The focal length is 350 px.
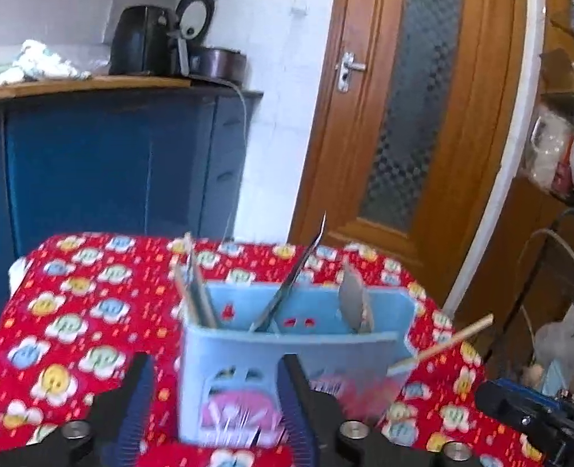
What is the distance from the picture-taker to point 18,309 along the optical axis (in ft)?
0.922

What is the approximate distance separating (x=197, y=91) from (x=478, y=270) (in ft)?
4.430

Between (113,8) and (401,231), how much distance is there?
62.78 inches

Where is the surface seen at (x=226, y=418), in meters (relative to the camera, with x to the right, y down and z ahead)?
(-0.039, 0.127, 0.218)

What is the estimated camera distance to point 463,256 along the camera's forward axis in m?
1.542

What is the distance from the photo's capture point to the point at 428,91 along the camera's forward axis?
1.363 m

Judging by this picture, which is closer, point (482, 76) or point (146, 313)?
point (146, 313)

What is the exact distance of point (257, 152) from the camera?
167.2 centimetres

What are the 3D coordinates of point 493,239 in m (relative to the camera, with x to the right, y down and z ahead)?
(0.912, 0.001, 1.358)

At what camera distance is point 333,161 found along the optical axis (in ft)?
5.129

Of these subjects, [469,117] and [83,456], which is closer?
[83,456]

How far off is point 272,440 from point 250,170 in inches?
61.05

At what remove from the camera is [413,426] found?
28.4 cm

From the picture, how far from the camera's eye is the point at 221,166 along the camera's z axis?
144.3 cm

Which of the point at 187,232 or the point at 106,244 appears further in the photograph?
the point at 187,232

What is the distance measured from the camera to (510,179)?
130.5cm

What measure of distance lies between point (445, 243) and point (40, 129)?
5.258ft
